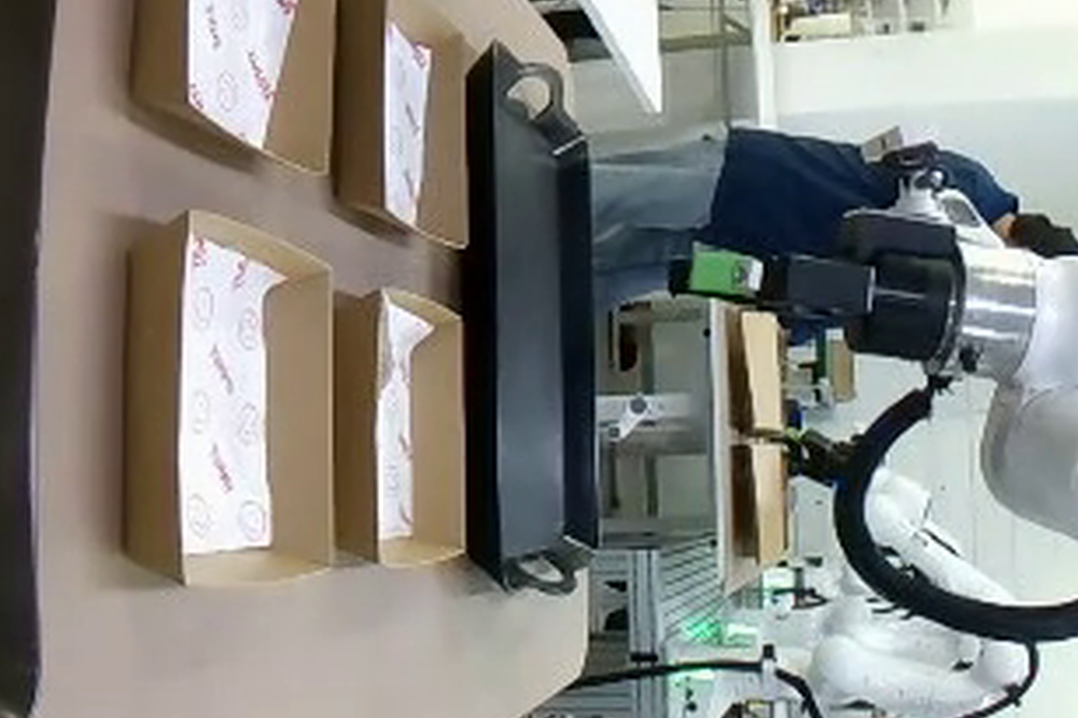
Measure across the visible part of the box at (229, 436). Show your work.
True size ≈ 15.7 cm
Edges: (229, 222), (229, 583)
Size in pixels = 583 − 222 = 361 px
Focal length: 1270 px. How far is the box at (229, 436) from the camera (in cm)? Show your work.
Depth = focal length × true size / size in pixels = 1270 × 15.7 / 361 = 55.2 cm
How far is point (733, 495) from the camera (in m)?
2.710
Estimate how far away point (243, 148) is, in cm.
58.5
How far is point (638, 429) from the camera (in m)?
2.682
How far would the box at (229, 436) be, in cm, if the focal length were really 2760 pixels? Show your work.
Depth = focal length × true size / size in pixels = 2760 × 15.7 / 361 = 120.0 cm
